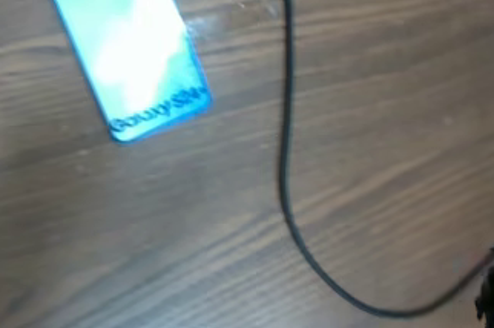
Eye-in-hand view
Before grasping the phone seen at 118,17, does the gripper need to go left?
Yes
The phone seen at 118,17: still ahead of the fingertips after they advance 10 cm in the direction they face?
Yes
